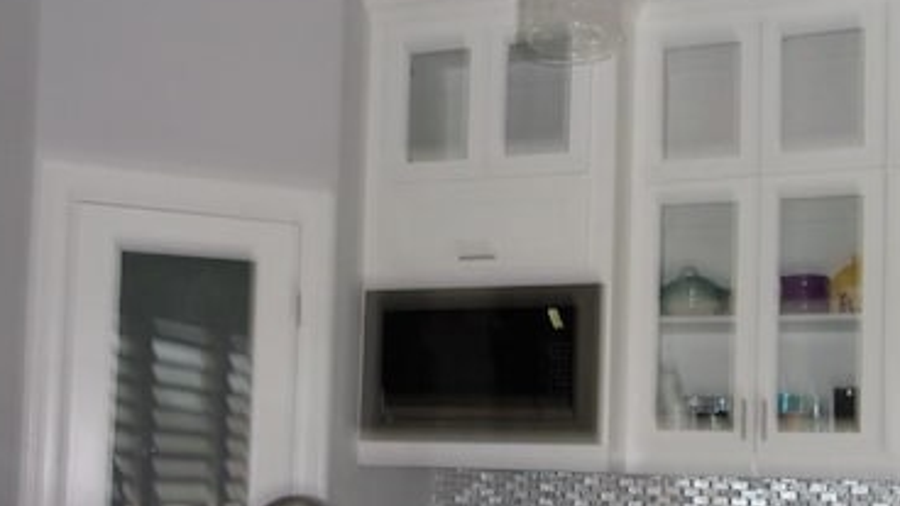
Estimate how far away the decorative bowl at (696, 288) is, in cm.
309.4
